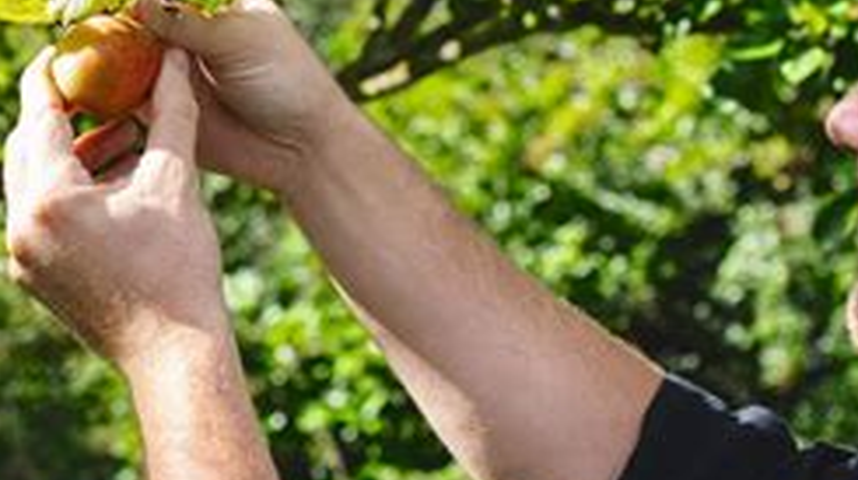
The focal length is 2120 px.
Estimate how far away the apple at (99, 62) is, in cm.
176.8
